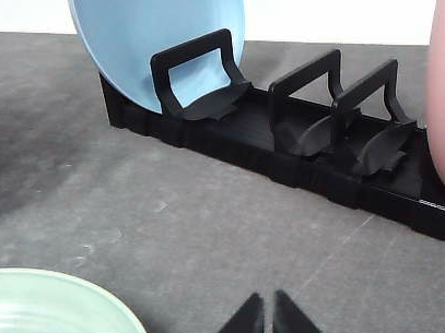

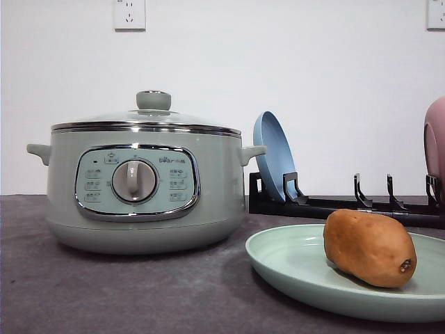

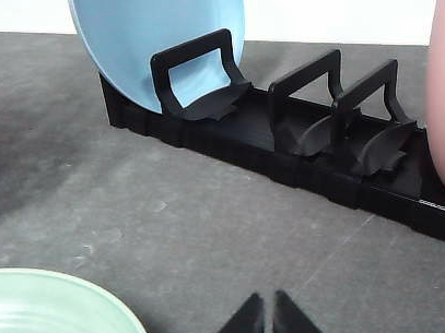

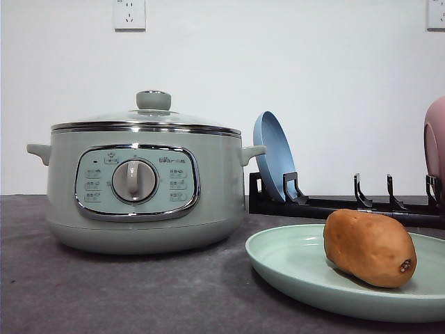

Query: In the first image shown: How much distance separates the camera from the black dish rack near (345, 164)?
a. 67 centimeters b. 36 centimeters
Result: b
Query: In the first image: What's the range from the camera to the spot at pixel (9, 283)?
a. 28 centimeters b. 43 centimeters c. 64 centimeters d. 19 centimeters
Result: a
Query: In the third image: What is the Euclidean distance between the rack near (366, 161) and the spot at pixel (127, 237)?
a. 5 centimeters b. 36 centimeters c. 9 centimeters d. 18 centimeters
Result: d
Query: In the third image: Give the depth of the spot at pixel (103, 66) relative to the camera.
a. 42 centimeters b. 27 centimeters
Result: a
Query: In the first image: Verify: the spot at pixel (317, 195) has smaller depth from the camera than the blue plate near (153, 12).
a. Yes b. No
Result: a
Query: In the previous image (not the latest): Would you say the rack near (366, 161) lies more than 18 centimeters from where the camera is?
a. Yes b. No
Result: a
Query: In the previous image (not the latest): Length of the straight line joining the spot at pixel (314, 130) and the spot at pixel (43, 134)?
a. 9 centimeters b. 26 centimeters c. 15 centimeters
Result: b
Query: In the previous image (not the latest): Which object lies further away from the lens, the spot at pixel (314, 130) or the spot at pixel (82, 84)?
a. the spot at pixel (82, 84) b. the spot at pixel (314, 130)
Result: a
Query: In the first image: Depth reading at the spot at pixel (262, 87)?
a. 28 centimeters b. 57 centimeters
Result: b
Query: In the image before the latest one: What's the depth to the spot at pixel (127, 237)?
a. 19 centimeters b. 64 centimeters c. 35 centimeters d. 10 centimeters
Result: c
